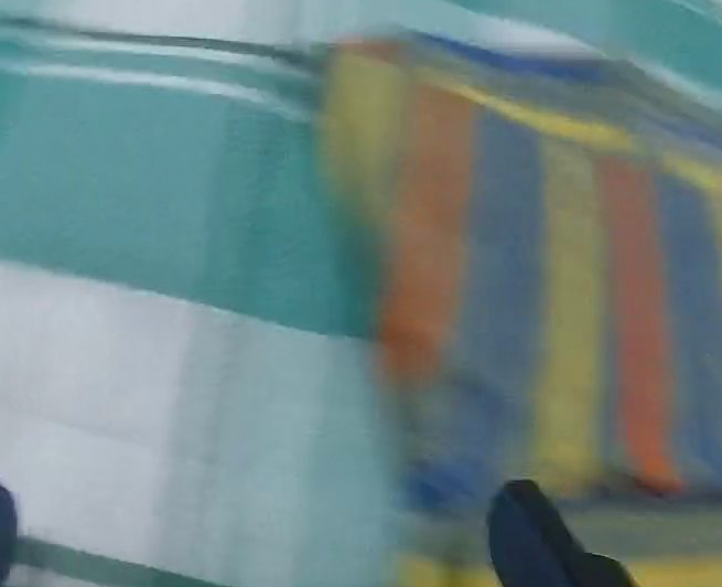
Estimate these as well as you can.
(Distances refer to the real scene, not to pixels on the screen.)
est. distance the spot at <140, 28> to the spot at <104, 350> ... 13.1 cm.
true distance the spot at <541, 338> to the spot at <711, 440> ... 7.0 cm.
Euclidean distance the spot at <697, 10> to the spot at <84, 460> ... 41.1 cm.
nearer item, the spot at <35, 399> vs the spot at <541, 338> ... The spot at <35, 399>.
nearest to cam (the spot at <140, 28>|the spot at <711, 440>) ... The spot at <711, 440>.
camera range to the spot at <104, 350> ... 16.6 cm.
